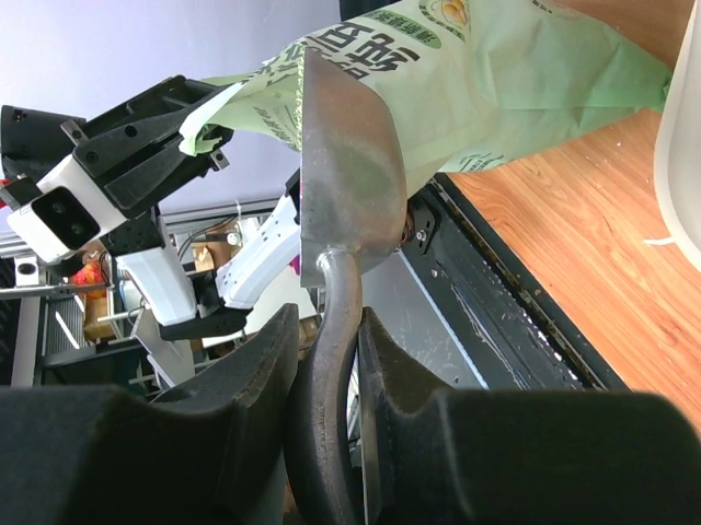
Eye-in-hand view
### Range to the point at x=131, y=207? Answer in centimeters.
31.7

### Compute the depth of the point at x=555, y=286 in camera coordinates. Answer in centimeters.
37.4

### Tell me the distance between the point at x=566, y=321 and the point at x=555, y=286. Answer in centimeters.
3.4

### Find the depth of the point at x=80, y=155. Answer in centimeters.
28.7

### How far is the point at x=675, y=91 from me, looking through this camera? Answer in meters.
0.187

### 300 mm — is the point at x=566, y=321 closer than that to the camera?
No

